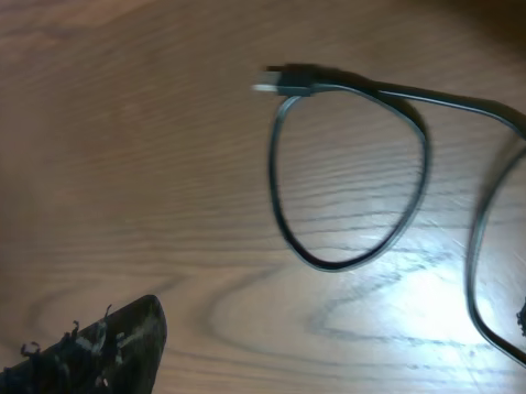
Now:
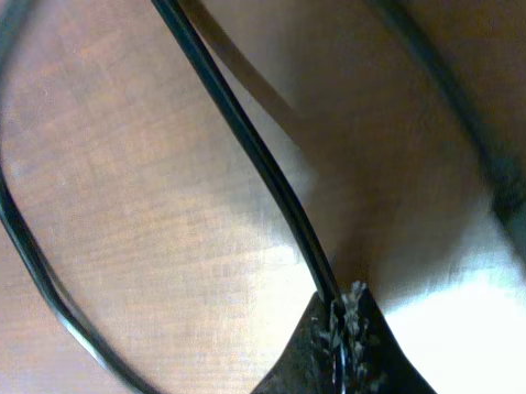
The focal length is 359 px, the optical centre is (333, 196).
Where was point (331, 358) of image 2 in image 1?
on the gripper
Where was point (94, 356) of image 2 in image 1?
[258, 172]
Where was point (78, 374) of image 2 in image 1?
[237, 192]
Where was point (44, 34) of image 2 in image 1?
out of view
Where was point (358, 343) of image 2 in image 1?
on the gripper
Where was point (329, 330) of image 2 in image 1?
on the gripper
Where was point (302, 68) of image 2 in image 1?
out of view
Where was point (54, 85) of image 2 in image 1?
out of view
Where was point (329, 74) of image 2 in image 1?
out of view
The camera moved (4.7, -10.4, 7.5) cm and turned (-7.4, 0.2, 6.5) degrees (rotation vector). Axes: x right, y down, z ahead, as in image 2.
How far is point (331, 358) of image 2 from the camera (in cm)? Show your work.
In image 1: it moves with the camera, so can't triangulate
Depth ≈ 6.5 cm
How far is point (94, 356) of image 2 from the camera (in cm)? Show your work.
In image 1: (258, 172)
Lens distortion: small
With the camera's turn undone = (258, 172) rotated by (7.4, -0.2, -6.5) degrees = (251, 134)
Parallax in y = 134 - 356 = -222 px
Pixels from centre = 134 - 196 = -62 px
Depth = (focal length * move down - pixels from centre * move ahead) / parallax = (359 * (-10.4) - (-62) * 7.5) / (-222) = (-3733.6 - (-465)) / (-222) = -3268.6 / (-222) = 14.7 cm
